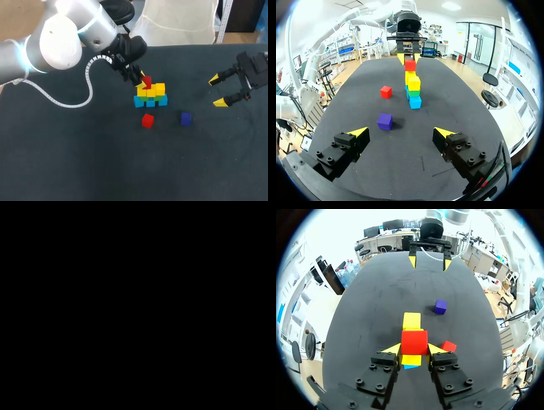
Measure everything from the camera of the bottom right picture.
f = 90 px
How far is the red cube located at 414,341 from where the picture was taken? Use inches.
3.9in, roughly.
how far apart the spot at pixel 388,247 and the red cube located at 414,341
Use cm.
About 171.0cm apart.
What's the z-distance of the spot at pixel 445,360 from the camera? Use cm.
Its depth is about 6.4cm.
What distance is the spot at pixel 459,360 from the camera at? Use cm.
It's roughly 18.8cm from the lens.
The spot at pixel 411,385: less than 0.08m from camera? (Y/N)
N.
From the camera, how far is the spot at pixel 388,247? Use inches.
It's roughly 48.8in from the lens.
